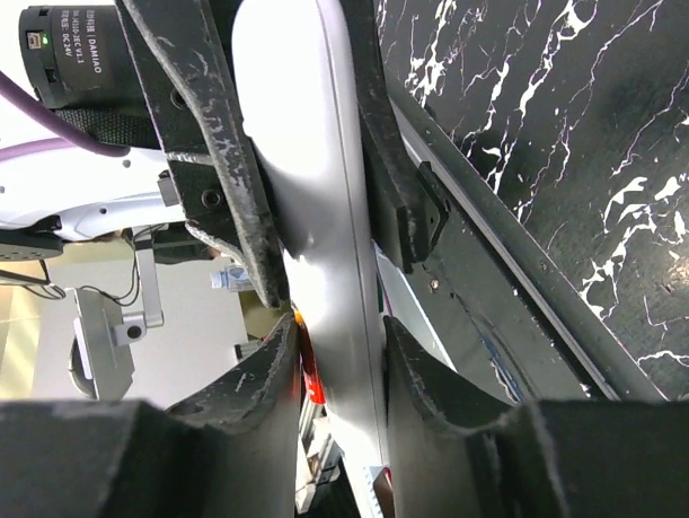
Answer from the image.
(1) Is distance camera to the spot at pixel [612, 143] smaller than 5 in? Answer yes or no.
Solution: No
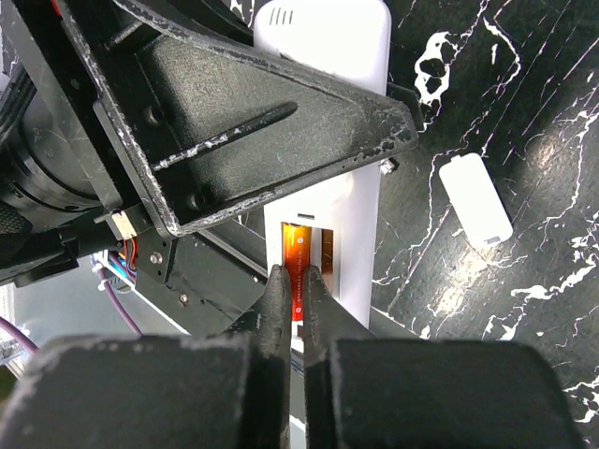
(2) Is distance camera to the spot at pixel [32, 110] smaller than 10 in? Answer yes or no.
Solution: Yes
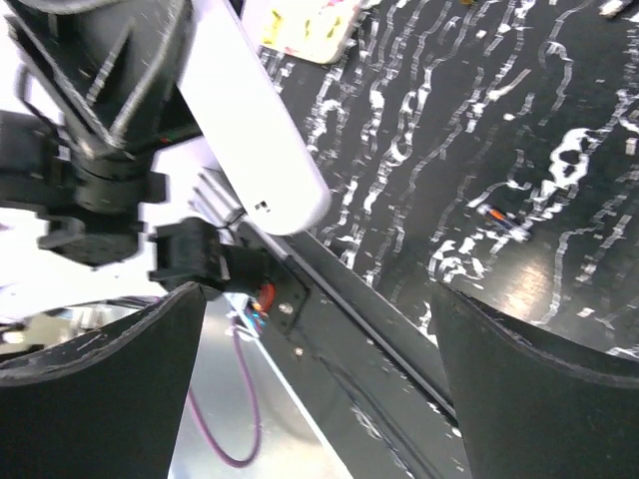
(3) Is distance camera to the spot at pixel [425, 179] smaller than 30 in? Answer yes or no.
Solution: Yes
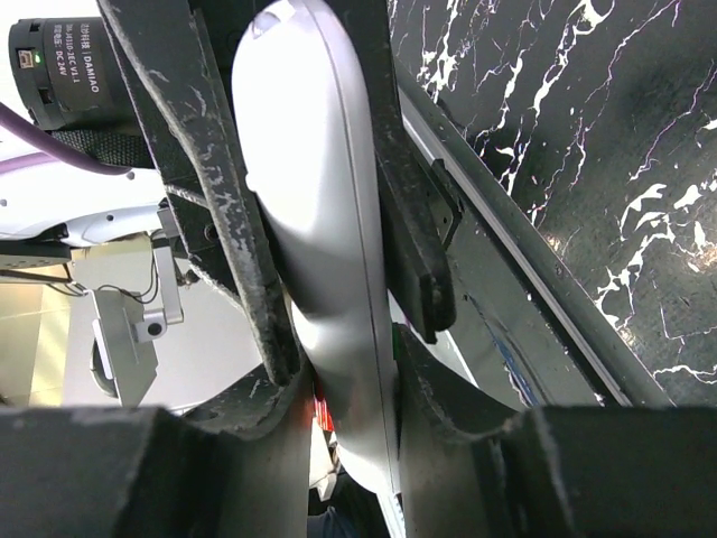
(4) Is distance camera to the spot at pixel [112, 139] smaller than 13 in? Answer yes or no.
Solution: Yes
